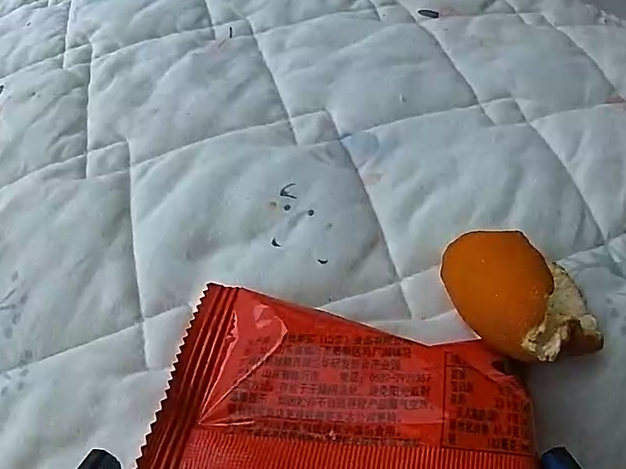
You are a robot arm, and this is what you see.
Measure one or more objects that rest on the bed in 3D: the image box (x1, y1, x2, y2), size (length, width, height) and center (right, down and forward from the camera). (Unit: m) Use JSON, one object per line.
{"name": "orange peel", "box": [440, 231, 604, 362], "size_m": [0.045, 0.028, 0.033], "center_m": [0.050, 0.021, 0.126]}

